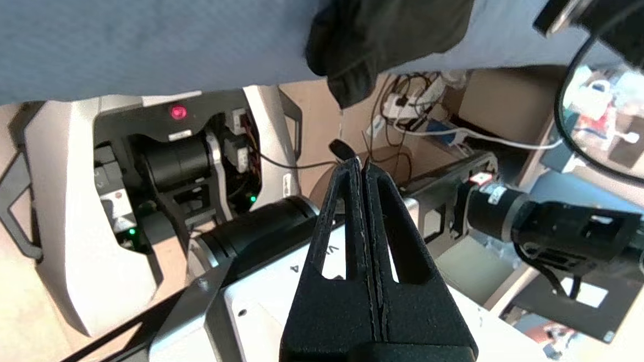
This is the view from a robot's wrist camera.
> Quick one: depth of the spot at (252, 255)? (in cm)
Close to 40.8 centimeters.
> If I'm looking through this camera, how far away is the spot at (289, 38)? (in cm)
Around 32.8 centimeters.
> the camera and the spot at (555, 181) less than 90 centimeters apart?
Nope
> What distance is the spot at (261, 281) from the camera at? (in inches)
Approximately 14.9 inches.
